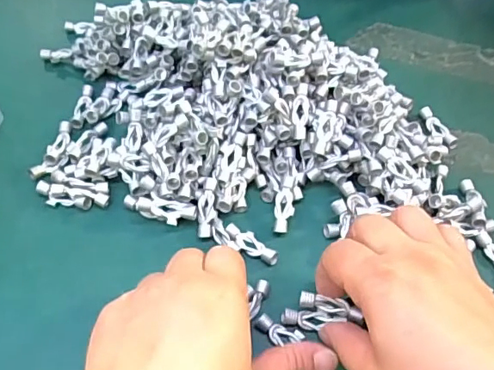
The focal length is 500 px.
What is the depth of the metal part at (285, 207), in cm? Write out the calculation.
Opposite edges: (285, 175), (284, 233)
Physical size ≈ 3.8 cm
Size in the image = √((285 - 284)² + (233 - 175)²) = 58 px
Depth = focal length · physical size / size in the image = 500 · 3.8 / 58 = 32.8 cm
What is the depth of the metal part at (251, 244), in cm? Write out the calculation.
Opposite edges: (226, 225), (275, 264)
Physical size ≈ 3.9 cm
Size in the image = √((275 - 226)² + (264 - 225)²) = 63 px
Depth = focal length · physical size / size in the image = 500 · 3.9 / 63 = 31.0 cm
